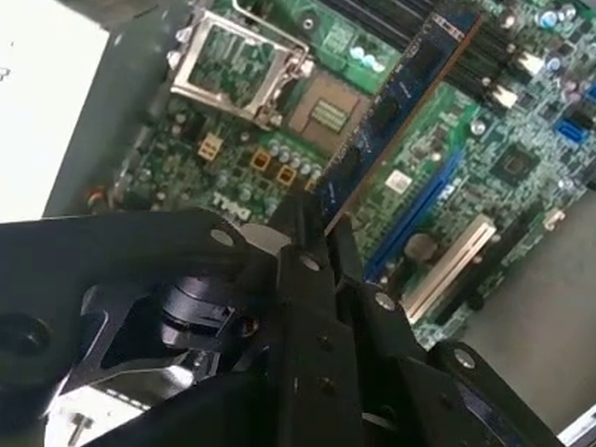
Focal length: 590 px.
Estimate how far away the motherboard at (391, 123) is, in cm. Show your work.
True span ≈ 24.7 cm
Edges: (194, 15), (565, 218)
Span in pixels = √((565 − 194)² + (218 − 15)²) = 423 px
Distance from the camera = focal length × true span / span in pixels = 590 × 24.7 / 423 = 34.5 cm
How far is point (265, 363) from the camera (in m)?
0.093
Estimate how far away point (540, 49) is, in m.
0.313
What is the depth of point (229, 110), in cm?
33.2
